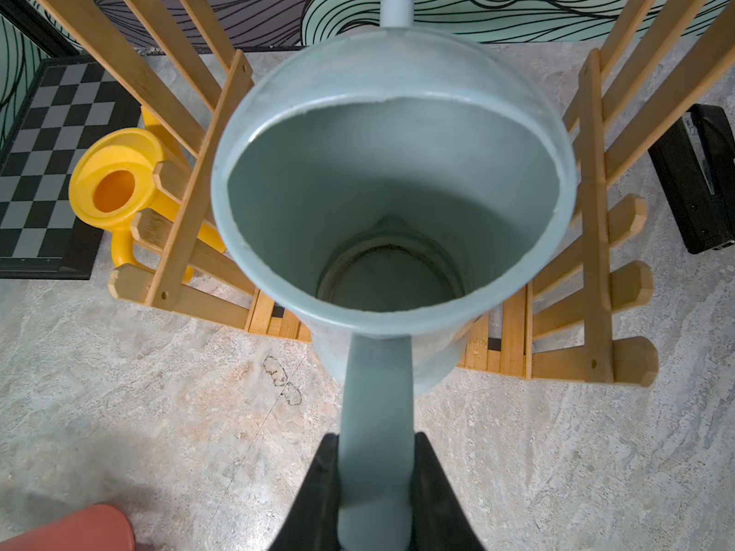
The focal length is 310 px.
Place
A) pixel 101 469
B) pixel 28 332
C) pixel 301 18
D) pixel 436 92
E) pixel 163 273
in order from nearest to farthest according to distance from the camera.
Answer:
pixel 436 92, pixel 163 273, pixel 101 469, pixel 28 332, pixel 301 18

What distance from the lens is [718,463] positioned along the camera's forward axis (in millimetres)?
263

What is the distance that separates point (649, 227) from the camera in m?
0.319

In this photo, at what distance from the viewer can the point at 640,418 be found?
27.9 cm

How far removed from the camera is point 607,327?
0.166 m

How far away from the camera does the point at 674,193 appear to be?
31.2 centimetres

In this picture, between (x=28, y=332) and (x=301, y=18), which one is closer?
(x=28, y=332)

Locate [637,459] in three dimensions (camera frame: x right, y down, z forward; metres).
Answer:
(0.237, 0.151, 0.272)

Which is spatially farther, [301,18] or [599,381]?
[301,18]

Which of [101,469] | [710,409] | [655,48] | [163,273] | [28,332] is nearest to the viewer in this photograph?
[655,48]

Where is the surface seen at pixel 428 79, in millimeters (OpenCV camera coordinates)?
(16, -49, 83)

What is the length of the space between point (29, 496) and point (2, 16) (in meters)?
0.642

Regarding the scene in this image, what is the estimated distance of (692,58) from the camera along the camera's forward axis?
0.425ft

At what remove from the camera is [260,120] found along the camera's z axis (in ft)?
0.285

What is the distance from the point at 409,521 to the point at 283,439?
0.899ft

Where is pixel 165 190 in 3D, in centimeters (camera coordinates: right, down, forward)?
(-14.4, -5.7, 22.1)

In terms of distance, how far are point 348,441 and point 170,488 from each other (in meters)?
0.342

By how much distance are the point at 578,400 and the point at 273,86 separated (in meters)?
0.339

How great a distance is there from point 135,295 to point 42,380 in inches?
11.32

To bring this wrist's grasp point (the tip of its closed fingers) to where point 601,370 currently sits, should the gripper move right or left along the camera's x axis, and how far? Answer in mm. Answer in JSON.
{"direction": "right", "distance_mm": 123}

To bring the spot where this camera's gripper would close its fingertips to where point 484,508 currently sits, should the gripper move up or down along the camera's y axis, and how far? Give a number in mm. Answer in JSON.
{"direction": "down", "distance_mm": 144}

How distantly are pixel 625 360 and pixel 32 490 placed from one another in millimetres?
539

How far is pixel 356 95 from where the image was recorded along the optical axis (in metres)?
0.082

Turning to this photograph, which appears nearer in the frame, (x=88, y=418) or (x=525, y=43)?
(x=88, y=418)

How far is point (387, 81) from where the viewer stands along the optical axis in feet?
0.270

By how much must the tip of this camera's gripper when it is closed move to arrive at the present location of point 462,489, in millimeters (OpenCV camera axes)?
(85, 132, 187)

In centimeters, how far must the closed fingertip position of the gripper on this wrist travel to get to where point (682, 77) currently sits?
19.3
